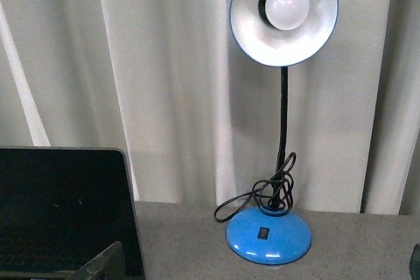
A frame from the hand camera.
distance from fingertips to the blue lamp at pixel (268, 237), in centimetres?
44.4

